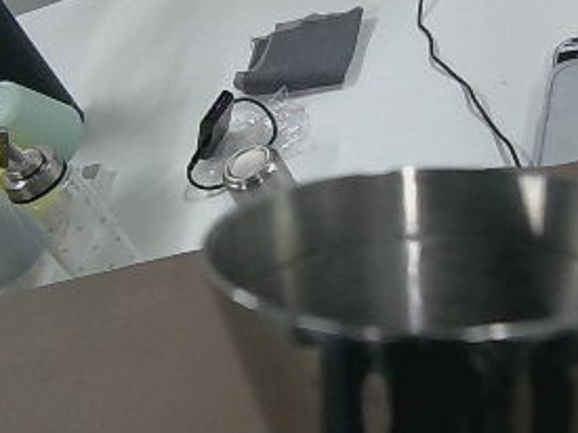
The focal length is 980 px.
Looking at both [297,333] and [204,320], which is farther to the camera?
[204,320]

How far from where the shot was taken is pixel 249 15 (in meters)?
1.17

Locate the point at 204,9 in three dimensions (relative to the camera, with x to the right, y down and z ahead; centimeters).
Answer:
(-10.6, -26.1, 122.4)

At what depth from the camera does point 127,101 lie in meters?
1.15

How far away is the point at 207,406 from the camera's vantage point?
2.061ft

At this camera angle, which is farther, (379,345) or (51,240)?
(51,240)

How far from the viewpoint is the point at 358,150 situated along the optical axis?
0.91 m

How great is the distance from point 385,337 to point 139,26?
3.822ft

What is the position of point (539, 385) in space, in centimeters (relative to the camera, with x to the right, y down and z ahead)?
(4.0, 2.7, 15.6)

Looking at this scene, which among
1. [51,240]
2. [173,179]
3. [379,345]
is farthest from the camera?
[173,179]

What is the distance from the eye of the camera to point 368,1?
108.0 cm

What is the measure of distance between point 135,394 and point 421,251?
504 millimetres

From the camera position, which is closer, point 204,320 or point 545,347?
point 545,347

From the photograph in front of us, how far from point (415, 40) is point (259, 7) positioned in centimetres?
25.7

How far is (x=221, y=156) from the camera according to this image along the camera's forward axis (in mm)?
952

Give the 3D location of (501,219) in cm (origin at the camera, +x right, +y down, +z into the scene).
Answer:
(4.2, 0.1, 19.1)

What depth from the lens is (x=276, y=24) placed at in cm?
112.6

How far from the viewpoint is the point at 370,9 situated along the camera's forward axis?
1.06 metres

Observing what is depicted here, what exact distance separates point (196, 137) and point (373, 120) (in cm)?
20.5

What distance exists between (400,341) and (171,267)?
0.59m

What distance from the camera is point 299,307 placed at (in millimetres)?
170

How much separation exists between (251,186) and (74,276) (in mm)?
168

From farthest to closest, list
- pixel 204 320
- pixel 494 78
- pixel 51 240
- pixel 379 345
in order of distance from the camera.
pixel 494 78, pixel 51 240, pixel 204 320, pixel 379 345
